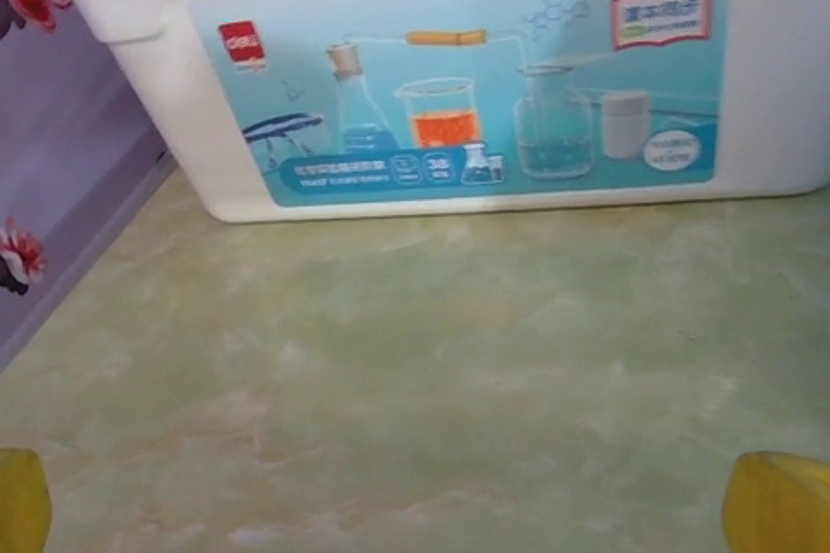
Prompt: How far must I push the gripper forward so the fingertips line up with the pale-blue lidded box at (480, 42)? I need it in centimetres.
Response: 16.8

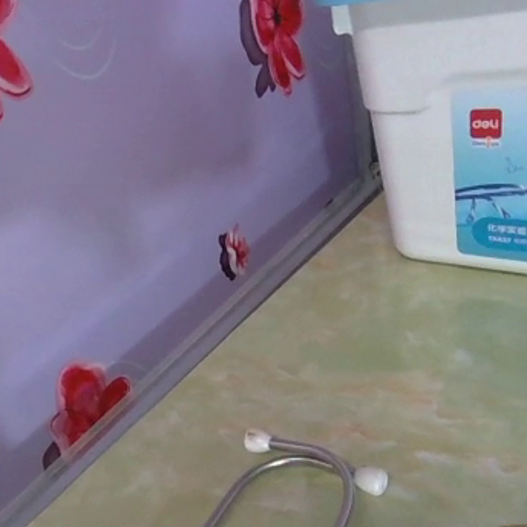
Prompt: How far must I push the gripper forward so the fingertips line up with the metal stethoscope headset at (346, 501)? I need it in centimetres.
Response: 11.5

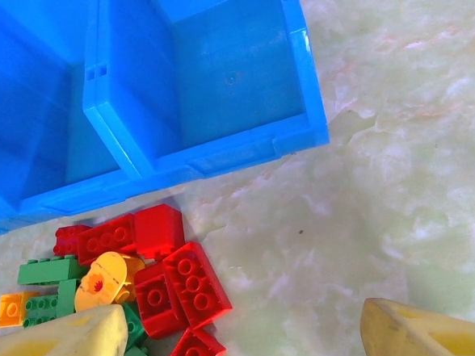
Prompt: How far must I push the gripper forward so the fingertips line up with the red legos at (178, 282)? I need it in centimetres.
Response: 14.0

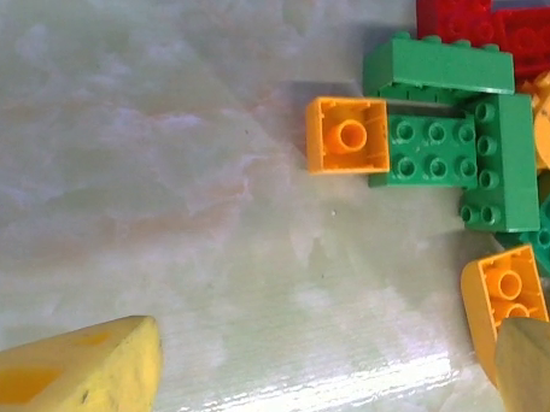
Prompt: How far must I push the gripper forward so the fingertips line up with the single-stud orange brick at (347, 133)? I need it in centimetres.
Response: 11.9

